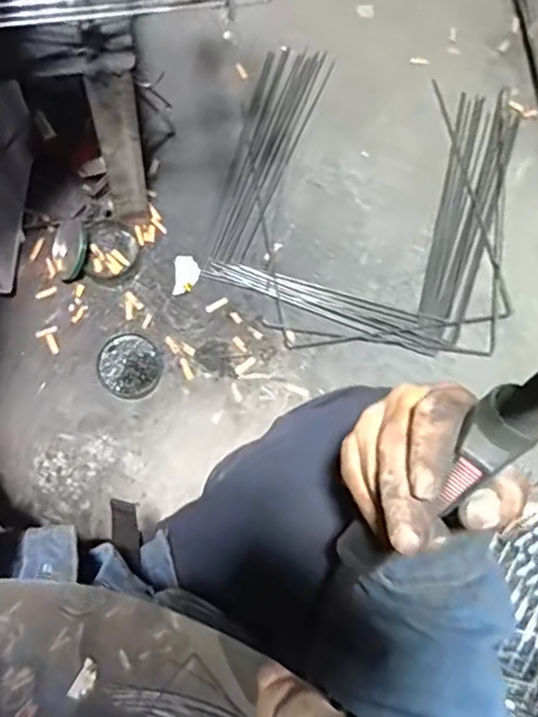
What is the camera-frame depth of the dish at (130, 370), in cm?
90.0
